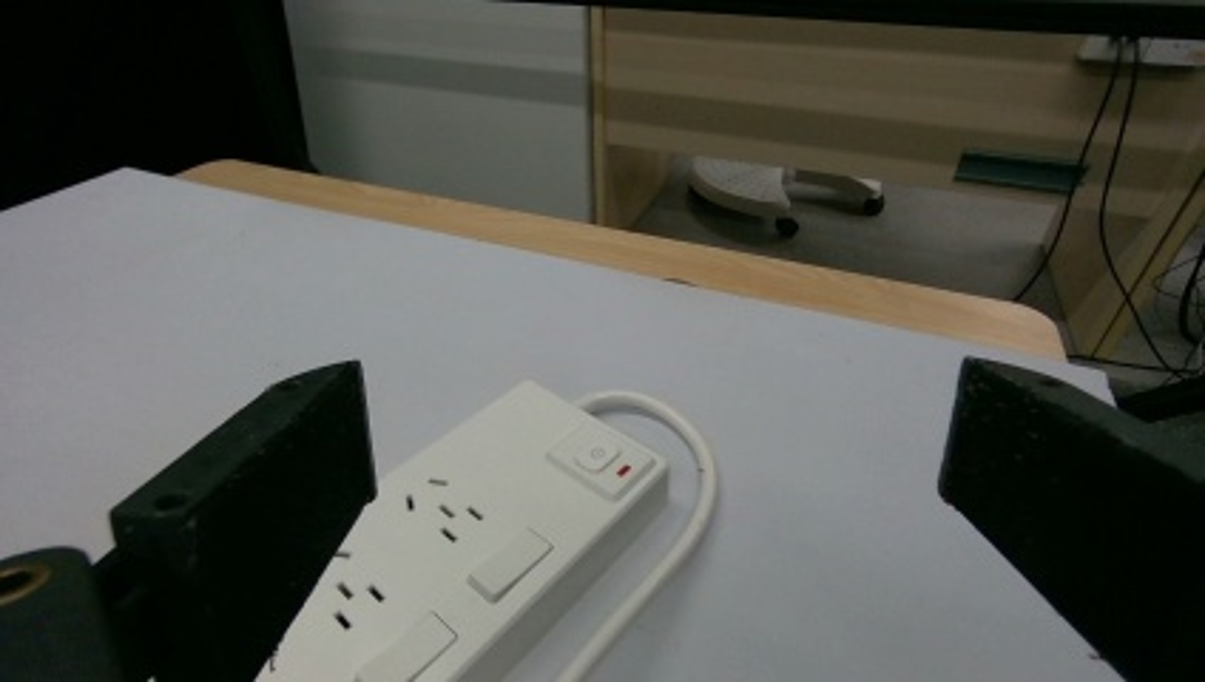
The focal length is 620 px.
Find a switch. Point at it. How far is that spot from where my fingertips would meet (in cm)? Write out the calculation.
Where the fingertips would meet: pixel (650, 376), depth ≈ 11.2 cm
Switch: pixel (498, 572), depth ≈ 21.1 cm
Ahead = object depth − fingertip depth = 21.1 − 11.2 = 9.9 cm
Right of the fingertips ≈ -4.4 cm
Down from the fingertips ≈ 7.3 cm
Distance = √(ahead² + right² + down²) = √(9.9² + (-4.4)² + 7.3²) = 13.1 cm
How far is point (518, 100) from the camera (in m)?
1.441
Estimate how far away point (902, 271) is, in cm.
158.7
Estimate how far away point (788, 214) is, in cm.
174.1
